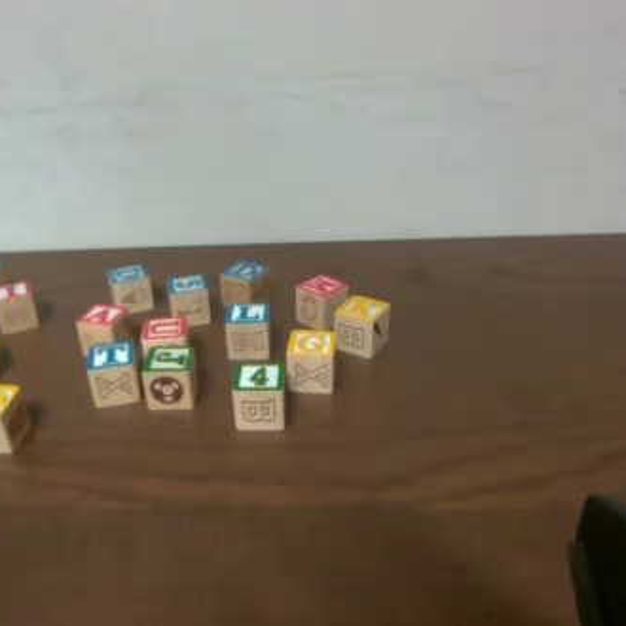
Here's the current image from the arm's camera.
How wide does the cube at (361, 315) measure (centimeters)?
3.6
